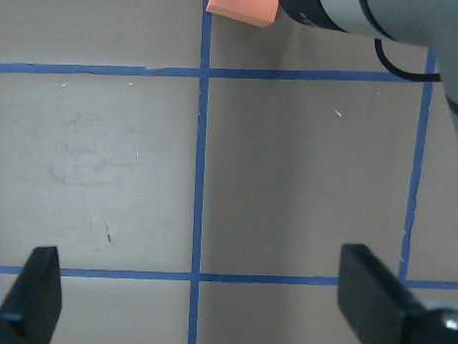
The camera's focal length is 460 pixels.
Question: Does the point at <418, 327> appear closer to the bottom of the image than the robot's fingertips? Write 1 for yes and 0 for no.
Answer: 1

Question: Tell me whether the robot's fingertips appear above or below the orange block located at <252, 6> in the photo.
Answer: below

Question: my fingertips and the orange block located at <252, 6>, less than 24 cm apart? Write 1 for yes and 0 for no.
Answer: 0

